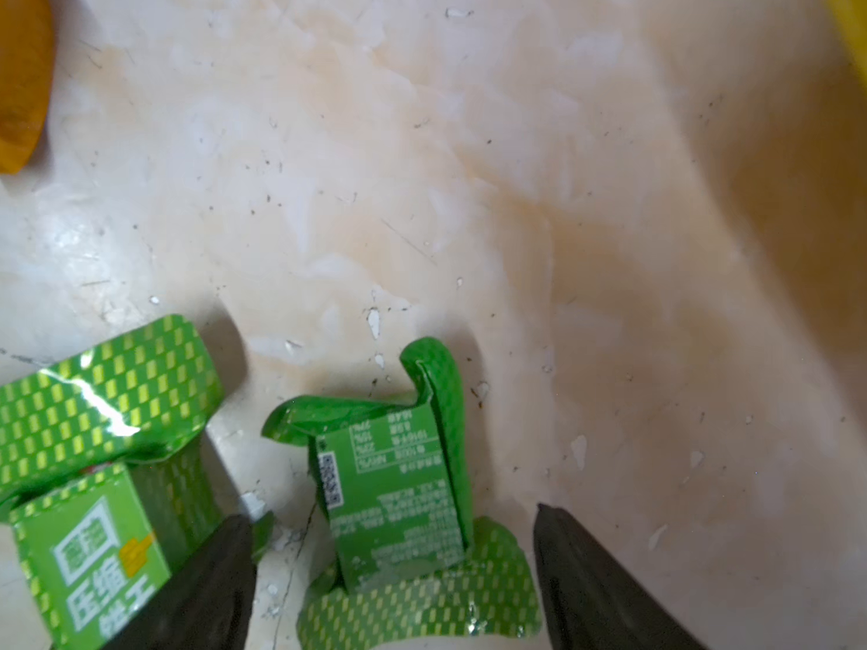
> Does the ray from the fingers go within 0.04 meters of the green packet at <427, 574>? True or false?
true
